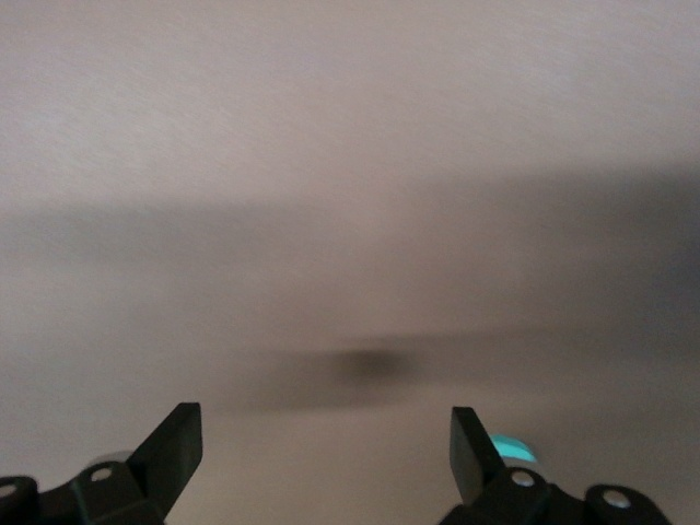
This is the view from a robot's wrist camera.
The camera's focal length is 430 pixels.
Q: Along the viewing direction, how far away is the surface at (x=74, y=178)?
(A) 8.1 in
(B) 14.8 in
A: (A) 8.1 in
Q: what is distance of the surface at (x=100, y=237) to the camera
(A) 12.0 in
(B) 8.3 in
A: (B) 8.3 in
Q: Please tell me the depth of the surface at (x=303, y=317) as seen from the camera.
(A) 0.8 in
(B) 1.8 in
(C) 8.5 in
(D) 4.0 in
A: (C) 8.5 in
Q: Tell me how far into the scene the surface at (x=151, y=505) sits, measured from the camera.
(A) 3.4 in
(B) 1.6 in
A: (A) 3.4 in
